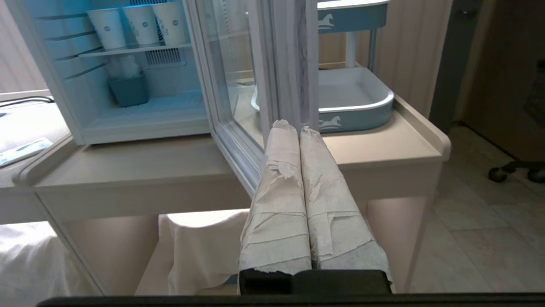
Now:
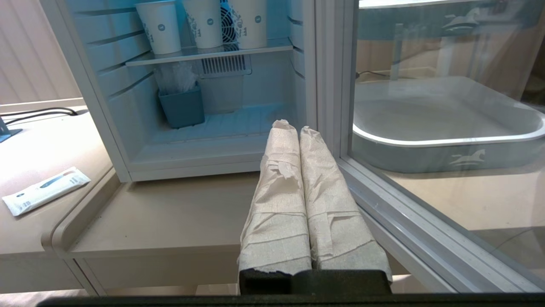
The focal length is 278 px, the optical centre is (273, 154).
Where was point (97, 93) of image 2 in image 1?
[54, 76]
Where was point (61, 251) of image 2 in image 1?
[26, 186]
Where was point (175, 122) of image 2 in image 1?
[123, 102]
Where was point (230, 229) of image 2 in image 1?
[147, 170]
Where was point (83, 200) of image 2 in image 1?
[46, 154]
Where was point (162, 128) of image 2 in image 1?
[113, 107]
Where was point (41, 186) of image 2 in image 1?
[16, 150]
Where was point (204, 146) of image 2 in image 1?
[140, 117]
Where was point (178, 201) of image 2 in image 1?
[116, 155]
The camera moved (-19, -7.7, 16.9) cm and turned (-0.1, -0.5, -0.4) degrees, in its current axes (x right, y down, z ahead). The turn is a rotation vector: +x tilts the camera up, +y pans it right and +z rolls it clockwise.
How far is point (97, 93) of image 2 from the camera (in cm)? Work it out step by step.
In image 1: (54, 76)
Lens distortion: small
With the camera's turn undone = (54, 76) rotated by (0.1, 0.5, 0.4) degrees = (58, 74)
Parallax in x = 58 - 97 = -39 px
Pixels from centre = 58 - 273 = -215 px
Depth = (focal length * move right - pixels from centre * move ahead) / parallax = (278 * (-19) - (-215) * 16.9) / (-39) = (-5282 - (-3633.5)) / (-39) = -1648.5 / (-39) = 42.3 cm
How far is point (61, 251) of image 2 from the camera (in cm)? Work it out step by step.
In image 1: (26, 186)
Lens distortion: small
With the camera's turn undone = (26, 186) rotated by (0.1, 0.5, 0.4) degrees = (30, 184)
Parallax in y = 184 - 251 = -67 px
Pixels from centre = 184 - 154 = 30 px
Depth = (focal length * move down - pixels from centre * move ahead) / parallax = (278 * (-7.7) - 30 * 16.9) / (-67) = (-2140.6 - 507) / (-67) = -2647.6 / (-67) = 39.5 cm
